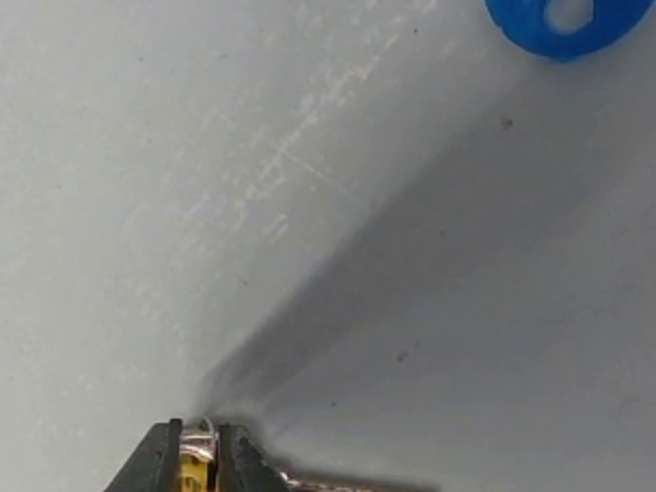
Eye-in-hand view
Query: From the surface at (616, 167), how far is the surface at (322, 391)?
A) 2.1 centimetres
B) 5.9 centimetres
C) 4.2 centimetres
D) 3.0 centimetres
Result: B
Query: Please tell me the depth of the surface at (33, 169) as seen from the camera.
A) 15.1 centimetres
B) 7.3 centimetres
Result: A
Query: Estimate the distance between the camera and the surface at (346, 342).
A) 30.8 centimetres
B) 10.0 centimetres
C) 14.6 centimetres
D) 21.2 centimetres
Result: C
